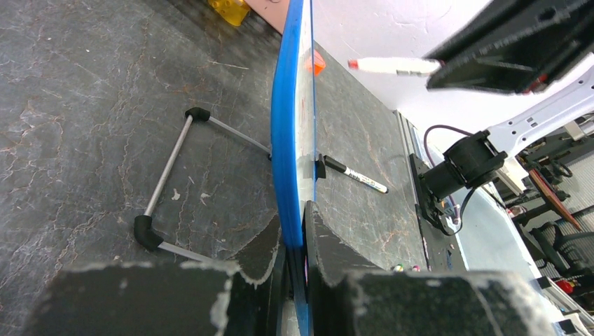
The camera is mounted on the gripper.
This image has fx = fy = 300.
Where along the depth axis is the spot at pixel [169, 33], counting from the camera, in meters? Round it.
approx. 0.36 meters
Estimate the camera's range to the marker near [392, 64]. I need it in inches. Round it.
approx. 8 inches
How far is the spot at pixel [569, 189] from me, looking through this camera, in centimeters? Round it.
approx. 277 centimeters
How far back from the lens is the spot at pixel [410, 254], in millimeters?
approx. 432 millimeters
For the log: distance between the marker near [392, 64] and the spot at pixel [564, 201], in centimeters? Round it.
approx. 346 centimeters
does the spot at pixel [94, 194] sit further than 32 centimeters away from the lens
no
